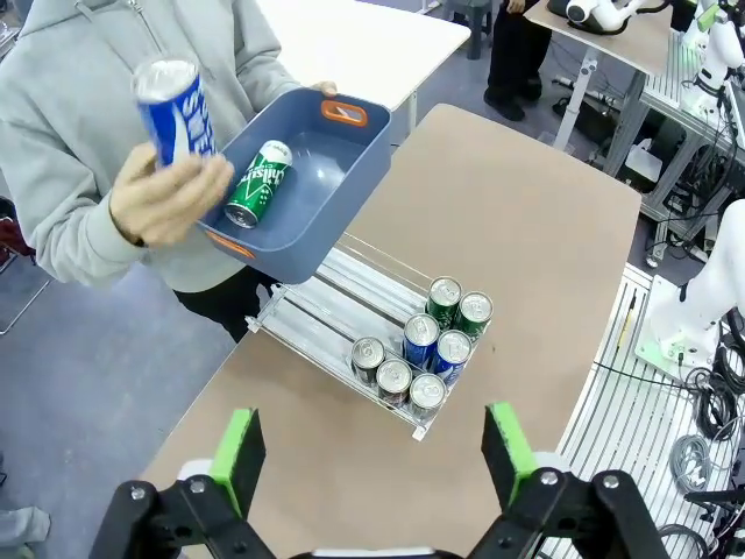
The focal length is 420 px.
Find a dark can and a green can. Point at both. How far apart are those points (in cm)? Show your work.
Dark can: pixel (420, 331), depth: about 61.0 cm
Green can: pixel (446, 290), depth: about 64.1 cm
Difference in the image plane: about 7.3 cm
Depth difference = 64.1 - 61.0 = 3.1 cm
Total distance = sqrt(difference in the image plane^2 + depth difference^2) = sqrt(7.3^2 + 3.1^2) = 7.9 cm
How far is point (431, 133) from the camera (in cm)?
100.1
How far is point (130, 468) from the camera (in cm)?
143.2
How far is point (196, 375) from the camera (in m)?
1.642
